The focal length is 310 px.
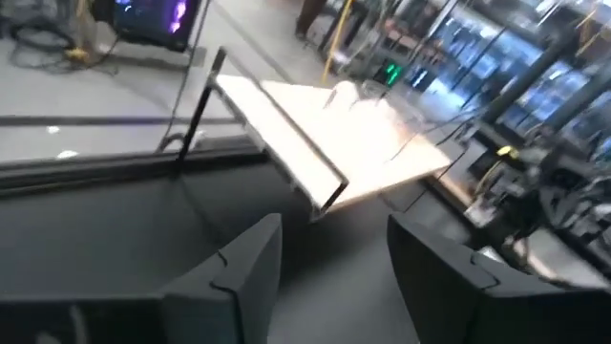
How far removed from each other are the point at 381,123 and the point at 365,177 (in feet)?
0.70

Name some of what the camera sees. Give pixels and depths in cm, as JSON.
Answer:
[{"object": "shelf", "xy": [353, 154], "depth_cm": 39.2}]

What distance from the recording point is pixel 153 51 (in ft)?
7.18

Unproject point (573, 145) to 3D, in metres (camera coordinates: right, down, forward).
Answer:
(0.508, -0.056, 0.584)

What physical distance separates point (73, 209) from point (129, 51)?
217.2 centimetres

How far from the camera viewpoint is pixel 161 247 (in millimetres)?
342

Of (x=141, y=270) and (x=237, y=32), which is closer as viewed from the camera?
(x=141, y=270)

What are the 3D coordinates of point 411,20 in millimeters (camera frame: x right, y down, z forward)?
(1627, -2415, 4798)

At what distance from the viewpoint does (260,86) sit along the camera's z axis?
313mm

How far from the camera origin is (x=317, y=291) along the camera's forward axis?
1.313 feet

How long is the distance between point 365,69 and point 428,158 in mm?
5109

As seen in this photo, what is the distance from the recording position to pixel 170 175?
1.395ft

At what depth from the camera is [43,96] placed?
1505 mm

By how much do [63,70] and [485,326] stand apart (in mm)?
2249

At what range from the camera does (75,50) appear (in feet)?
6.06

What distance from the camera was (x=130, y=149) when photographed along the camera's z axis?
1530 mm

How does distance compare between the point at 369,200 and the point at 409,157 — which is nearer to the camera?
the point at 409,157

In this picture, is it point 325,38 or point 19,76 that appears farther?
point 325,38
